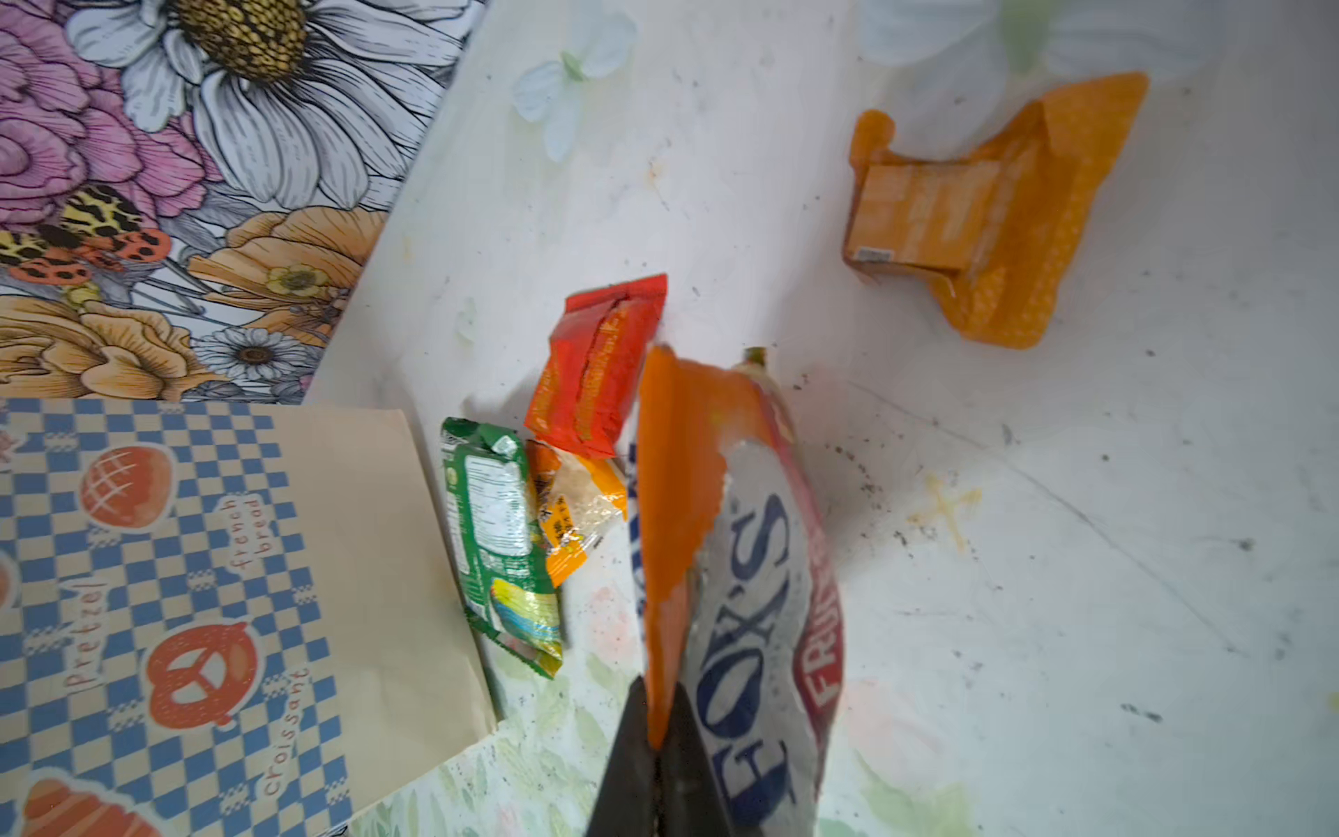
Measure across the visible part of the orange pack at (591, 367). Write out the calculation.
Actual span ≈ 9.6 cm
Endpoints: (565, 449), (619, 284)
Span in pixels = sqrt((619 - 565)^2 + (449 - 284)^2) = 174 px
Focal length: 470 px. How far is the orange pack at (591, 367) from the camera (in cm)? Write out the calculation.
Distance = focal length * actual span / span in pixels = 470 * 9.6 / 174 = 25.9 cm
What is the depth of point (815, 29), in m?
0.198
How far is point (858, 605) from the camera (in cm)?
19.5
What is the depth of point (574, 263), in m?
0.302
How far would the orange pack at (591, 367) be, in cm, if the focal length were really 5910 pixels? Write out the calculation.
Distance = focal length * actual span / span in pixels = 5910 * 9.6 / 174 = 326.1 cm
